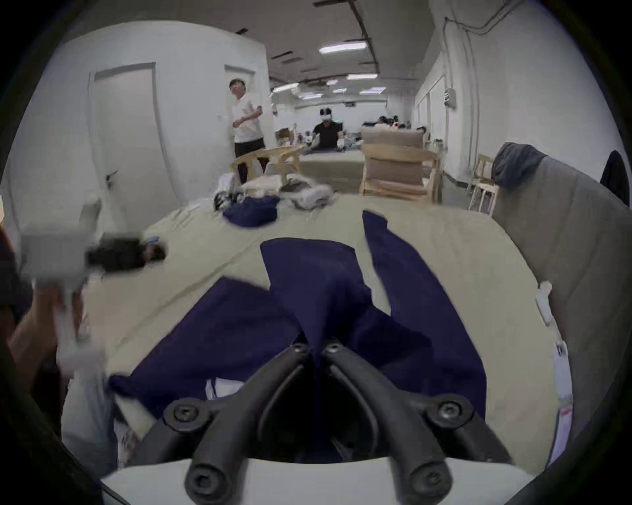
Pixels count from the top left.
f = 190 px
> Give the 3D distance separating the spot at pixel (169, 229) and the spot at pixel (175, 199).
about 1.48 m
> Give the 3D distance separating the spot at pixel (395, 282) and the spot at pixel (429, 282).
about 0.08 m
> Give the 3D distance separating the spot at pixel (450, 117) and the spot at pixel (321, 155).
about 2.87 m
